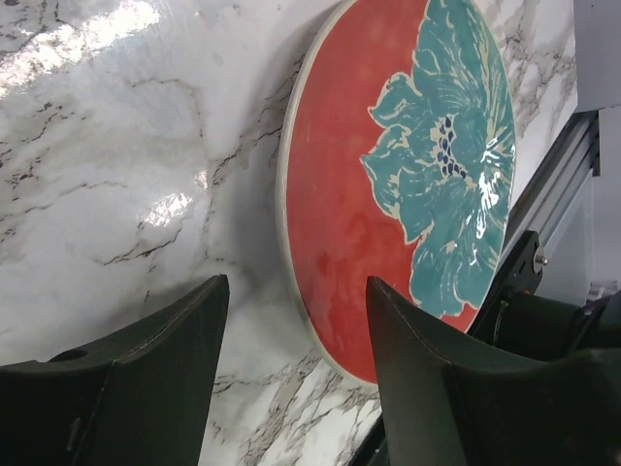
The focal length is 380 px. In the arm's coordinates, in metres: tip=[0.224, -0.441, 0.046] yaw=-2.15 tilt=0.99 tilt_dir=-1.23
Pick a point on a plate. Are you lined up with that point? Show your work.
Plate: at (398, 154)
Going straight down, the gripper lands at: (296, 285)
Gap right in the image ≈ 0.084 m
Gap up in the image ≈ 0.055 m
Image right, in the arm's axes = (cos(yaw), sin(yaw)) = (cos(-2.15), sin(-2.15)) = (-0.547, -0.837)
Image up, in the arm's axes = (-sin(yaw), cos(yaw)) = (0.837, -0.547)
Move = gap right × image right + gap up × image up = 0.084 × (-0.547, -0.837) + 0.055 × (0.837, -0.547) = (0.000, -0.100) m
Goal = tip + move = (0.224, -0.441) + (0.000, -0.100) = (0.224, -0.541) m
Distance to move = √(0.000² + (-0.100)²) = 0.100 m
Lined up (within 0.02 m)? 0.100 ≥ 0.02, so no
